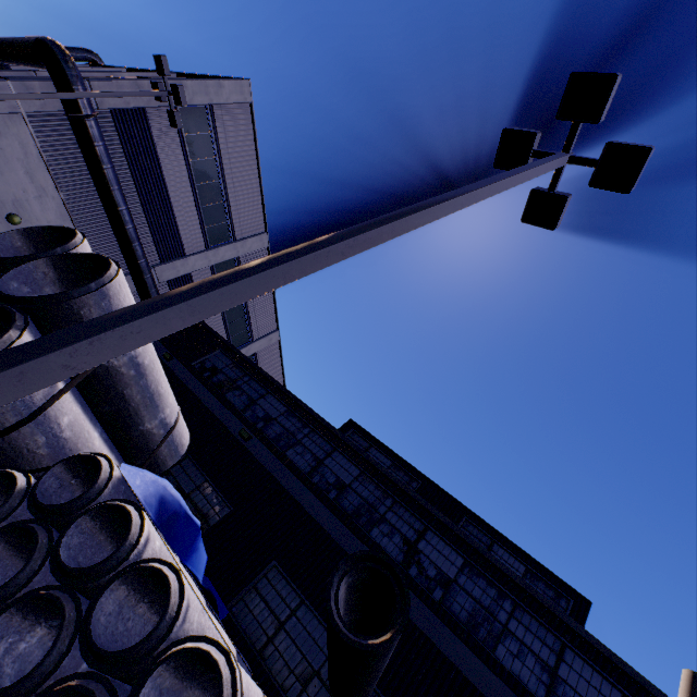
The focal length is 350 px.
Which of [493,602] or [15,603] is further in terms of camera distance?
[493,602]

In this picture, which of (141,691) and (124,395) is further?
(124,395)

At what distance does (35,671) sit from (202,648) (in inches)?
62.1

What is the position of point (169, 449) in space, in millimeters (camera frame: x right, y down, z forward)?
(-4831, 2717, 9398)

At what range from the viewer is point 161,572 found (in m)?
4.12

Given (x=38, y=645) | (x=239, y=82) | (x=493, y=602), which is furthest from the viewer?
(x=239, y=82)

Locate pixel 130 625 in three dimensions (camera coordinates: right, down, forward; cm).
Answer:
(-282, 358, 450)

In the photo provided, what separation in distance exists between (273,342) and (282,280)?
26.8 m

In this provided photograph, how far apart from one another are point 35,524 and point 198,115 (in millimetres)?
19184

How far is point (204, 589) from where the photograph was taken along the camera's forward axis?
7.14m

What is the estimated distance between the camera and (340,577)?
15.2 feet

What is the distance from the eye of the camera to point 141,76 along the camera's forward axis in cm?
2088

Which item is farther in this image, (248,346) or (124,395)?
(248,346)

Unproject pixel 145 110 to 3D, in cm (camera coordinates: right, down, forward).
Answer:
(-911, -1067, 1563)

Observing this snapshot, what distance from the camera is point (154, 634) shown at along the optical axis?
3686 millimetres

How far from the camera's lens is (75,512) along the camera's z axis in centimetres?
473

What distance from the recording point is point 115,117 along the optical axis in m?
15.0

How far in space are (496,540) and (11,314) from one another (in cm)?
1524

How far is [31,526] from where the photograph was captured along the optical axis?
14.6 feet

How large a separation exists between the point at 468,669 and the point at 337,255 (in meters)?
9.86

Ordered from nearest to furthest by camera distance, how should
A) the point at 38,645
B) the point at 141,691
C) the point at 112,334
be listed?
the point at 112,334, the point at 141,691, the point at 38,645

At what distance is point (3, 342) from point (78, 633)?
4.06 metres

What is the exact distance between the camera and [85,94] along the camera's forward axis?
1254 cm
